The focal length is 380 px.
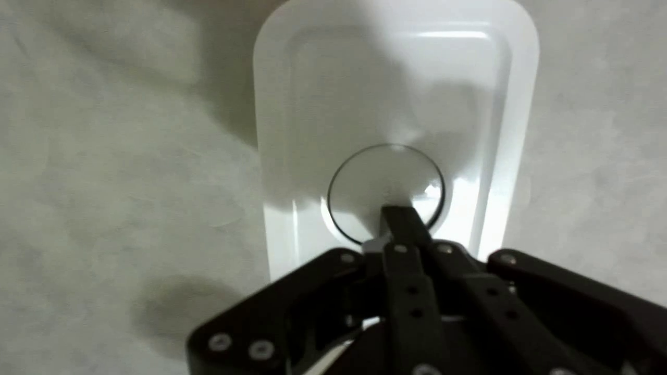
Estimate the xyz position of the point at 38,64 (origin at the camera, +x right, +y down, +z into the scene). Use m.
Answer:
(-0.230, -0.097, 0.298)

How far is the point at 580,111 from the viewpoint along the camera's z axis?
0.317 metres

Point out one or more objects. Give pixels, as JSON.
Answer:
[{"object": "lid", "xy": [333, 78]}]

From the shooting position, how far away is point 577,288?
10.6 centimetres

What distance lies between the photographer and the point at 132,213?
35.1cm

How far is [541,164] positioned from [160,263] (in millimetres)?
367

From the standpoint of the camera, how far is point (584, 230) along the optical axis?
1.197ft

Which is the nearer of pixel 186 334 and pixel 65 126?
pixel 65 126

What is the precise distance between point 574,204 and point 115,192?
1.372 feet

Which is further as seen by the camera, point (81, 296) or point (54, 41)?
point (81, 296)

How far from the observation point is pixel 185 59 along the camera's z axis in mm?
297

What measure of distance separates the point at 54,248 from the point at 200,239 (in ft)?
0.459

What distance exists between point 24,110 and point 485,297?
37.4 centimetres

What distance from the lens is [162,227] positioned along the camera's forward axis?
1.174ft

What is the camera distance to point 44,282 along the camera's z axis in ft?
1.253

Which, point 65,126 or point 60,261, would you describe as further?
point 60,261

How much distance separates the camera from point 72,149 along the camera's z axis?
1.069ft

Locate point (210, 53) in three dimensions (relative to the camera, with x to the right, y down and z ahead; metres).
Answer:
(-0.096, -0.105, 0.295)
